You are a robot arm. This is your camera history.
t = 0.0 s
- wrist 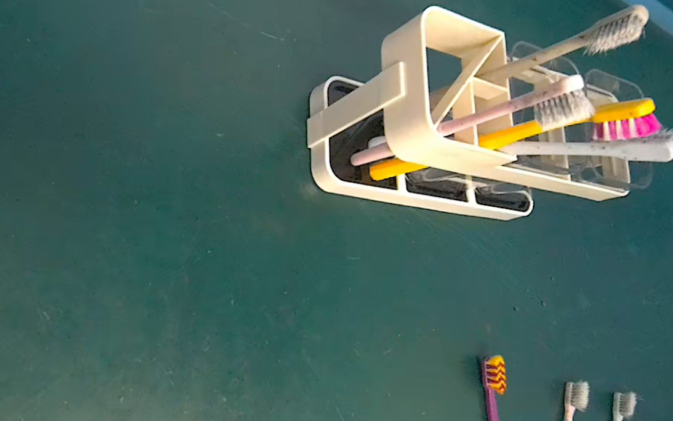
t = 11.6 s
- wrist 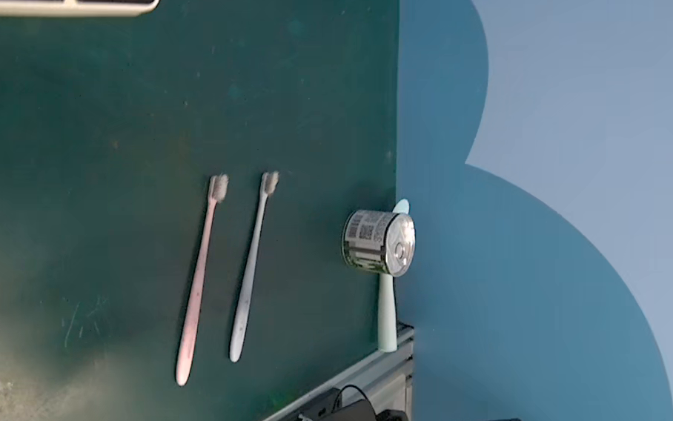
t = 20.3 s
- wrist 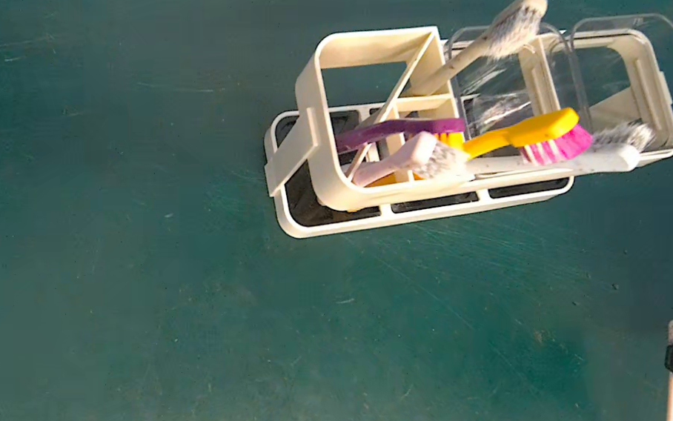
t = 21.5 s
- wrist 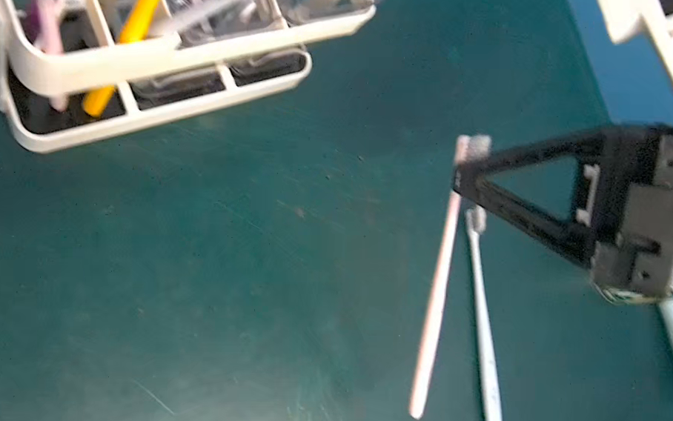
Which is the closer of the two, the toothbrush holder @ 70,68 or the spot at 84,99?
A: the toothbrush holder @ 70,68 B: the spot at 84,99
A
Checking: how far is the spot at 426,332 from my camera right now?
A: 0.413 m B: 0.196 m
A
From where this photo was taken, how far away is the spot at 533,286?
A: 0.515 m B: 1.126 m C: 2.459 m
A
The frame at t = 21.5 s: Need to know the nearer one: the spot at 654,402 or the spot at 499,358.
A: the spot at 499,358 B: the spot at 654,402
A
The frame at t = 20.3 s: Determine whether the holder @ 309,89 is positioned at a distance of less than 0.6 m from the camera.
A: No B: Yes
B
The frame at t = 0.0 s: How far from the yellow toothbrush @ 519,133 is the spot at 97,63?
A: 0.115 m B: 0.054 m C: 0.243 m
C
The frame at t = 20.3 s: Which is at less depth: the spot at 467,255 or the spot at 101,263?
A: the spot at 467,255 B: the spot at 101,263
B
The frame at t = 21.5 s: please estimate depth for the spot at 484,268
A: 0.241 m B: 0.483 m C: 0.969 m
B
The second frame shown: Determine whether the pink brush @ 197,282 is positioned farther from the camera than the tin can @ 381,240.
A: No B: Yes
A
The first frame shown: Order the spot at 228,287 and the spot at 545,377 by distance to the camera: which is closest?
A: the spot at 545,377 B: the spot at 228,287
B
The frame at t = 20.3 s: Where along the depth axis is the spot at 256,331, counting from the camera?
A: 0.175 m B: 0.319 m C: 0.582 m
B
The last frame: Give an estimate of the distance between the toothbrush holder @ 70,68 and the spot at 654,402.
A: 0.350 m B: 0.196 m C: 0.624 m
C
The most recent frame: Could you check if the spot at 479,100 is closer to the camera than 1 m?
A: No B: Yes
B
